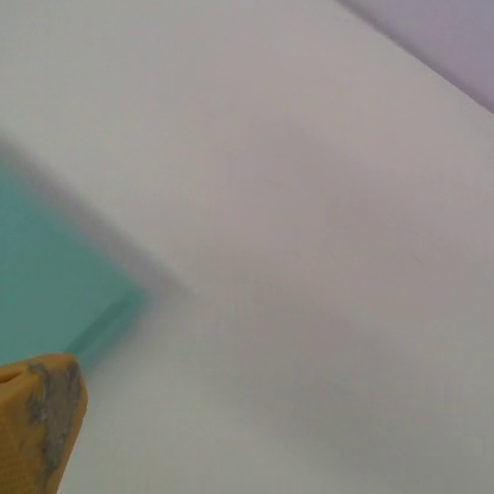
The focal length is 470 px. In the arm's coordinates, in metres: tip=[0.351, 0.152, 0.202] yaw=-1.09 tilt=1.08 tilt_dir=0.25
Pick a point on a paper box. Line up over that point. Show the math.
Paper box: pixel (1, 280)
Where the gripper would land: (177, 458)
Offset right in the picture: about -0.105 m
Offset up in the picture: about 0.081 m
Picture right, in the arm's axes = (cos(yaw), sin(yaw)) = (cos(-1.09), sin(-1.09)) = (0.462, -0.887)
Picture up, in the arm's axes = (-sin(yaw), cos(yaw)) = (0.887, 0.462)
Move = offset right * picture right + offset up * picture up = -0.105 * (0.462, -0.887) + 0.081 * (0.887, 0.462) = (0.023, 0.131) m
New position = tip + move = (0.351, 0.152) + (0.023, 0.131) = (0.374, 0.283) m
Distance to move = sqrt(0.023^2 + 0.131^2) = 0.133 m
Already lined up (within 0.02 m)? 0.133 >= 0.02, so no
